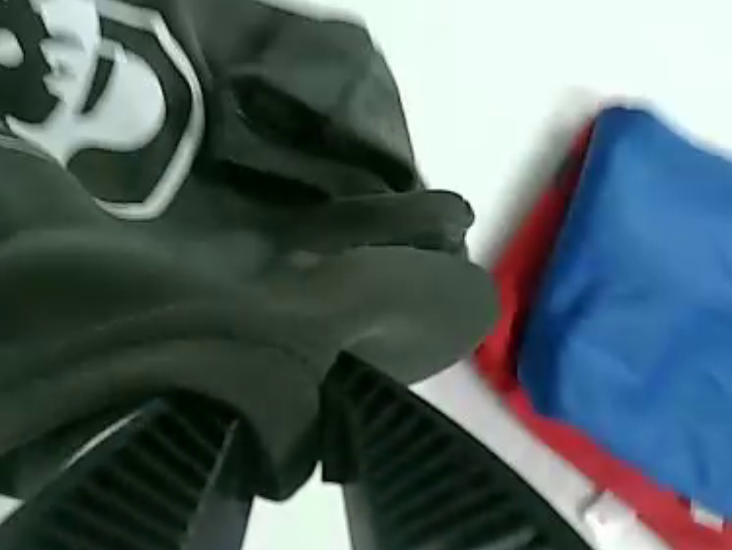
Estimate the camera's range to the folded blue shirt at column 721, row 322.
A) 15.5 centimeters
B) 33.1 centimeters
B)
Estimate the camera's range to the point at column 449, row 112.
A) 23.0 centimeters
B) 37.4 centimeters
B)
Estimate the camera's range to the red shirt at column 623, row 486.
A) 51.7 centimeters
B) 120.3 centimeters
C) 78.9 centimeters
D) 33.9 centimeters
D)
